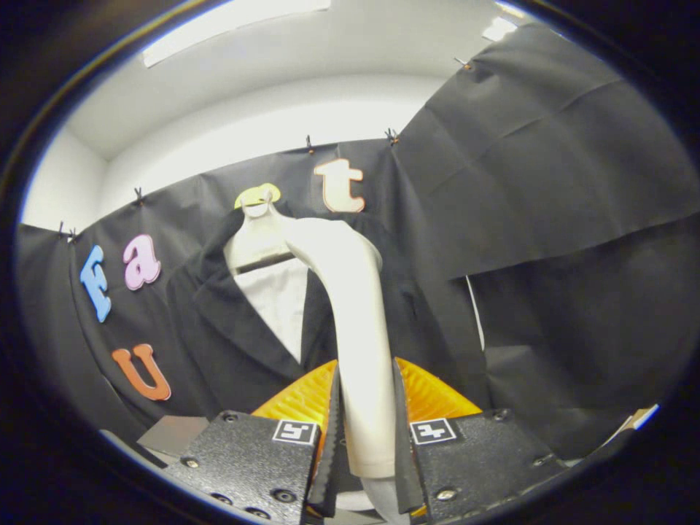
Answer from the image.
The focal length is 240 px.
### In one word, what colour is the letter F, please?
Blue

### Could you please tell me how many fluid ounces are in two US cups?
16 US fluid ounces.

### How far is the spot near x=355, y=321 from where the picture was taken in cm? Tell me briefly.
Roughly 13 centimeters from the viewpoint.

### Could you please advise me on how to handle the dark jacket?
Lift it gently by the shoulders so the fabric doesn't crease or stretch.

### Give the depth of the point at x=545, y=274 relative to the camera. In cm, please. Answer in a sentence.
The camera is 48 centimeters from the point at x=545, y=274.

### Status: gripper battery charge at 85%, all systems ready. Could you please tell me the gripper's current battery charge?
It's at 85%.

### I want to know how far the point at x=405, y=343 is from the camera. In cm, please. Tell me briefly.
About 33 centimeters from the camera.

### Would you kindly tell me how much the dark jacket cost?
I can't tell its price from the photo.

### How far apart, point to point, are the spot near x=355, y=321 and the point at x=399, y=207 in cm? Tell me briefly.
Just about 96 centimeters.

